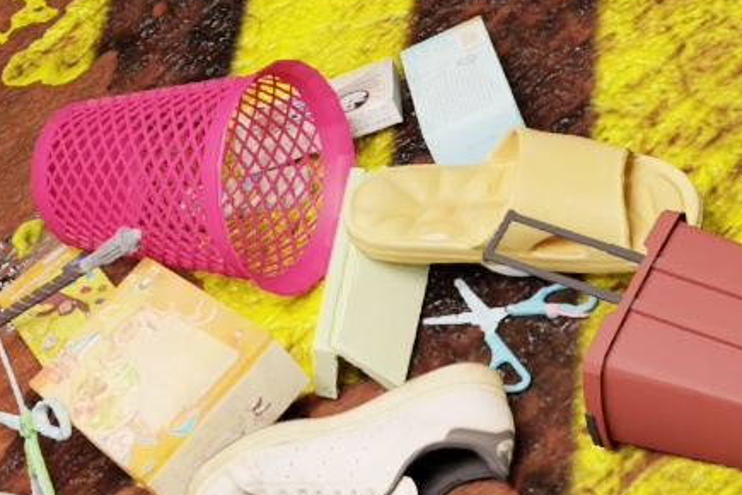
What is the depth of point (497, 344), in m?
1.161
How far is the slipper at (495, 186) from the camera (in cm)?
113.6
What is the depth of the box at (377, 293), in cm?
122.0
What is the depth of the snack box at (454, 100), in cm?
127.3
